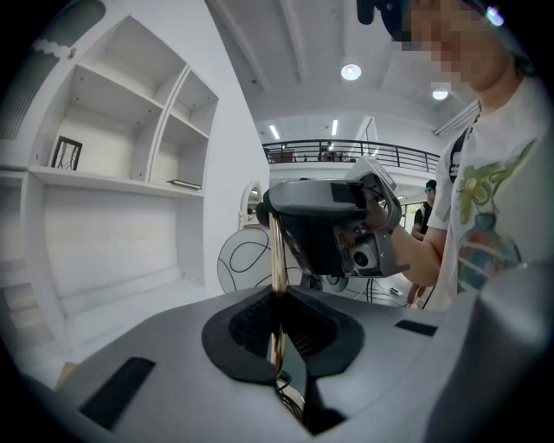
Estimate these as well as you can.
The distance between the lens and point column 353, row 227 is 5.8 in.
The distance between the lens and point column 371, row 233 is 5.0 in.
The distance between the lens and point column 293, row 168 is 142.1 in.
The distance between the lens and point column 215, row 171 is 37.3 in.
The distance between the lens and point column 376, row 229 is 4.9 in.
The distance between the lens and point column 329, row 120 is 165.2 in.
